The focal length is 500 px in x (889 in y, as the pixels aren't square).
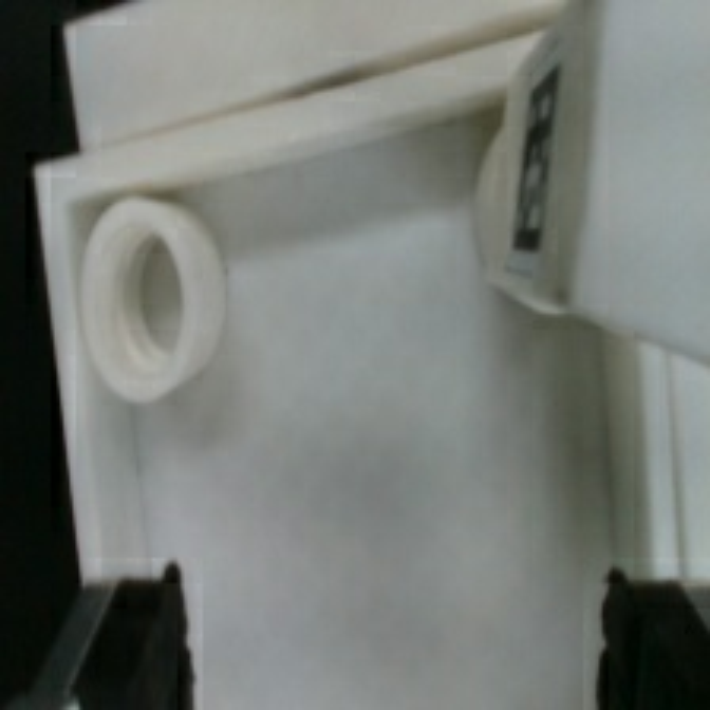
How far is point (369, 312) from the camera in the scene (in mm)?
162

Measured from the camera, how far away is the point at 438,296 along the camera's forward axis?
16.0 cm

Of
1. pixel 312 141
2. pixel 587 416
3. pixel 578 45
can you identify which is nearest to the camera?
pixel 578 45

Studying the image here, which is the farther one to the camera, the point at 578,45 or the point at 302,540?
the point at 302,540

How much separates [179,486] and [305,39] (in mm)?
93

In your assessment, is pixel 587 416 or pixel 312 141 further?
pixel 587 416

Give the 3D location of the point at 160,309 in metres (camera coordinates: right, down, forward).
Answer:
(-0.066, -0.007, 0.165)

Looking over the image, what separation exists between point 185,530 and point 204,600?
15 millimetres

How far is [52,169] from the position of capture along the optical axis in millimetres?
140

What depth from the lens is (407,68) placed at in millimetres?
138

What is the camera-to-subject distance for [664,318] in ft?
0.234

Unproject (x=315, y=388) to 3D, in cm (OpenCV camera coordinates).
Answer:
(-1.5, 0.7, 16.4)

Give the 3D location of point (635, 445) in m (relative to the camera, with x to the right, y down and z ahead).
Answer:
(0.075, 0.015, 0.138)

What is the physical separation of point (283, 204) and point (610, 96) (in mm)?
108

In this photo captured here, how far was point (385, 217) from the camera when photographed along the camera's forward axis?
0.524 feet

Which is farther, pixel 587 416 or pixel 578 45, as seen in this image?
pixel 587 416

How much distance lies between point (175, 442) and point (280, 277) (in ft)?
0.156

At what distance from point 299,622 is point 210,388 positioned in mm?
53

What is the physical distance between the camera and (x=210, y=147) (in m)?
0.138

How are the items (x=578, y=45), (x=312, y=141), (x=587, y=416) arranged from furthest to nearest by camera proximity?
(x=587, y=416)
(x=312, y=141)
(x=578, y=45)

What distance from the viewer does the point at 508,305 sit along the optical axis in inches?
6.26

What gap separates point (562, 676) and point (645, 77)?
0.412ft

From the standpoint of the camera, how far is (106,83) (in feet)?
0.457
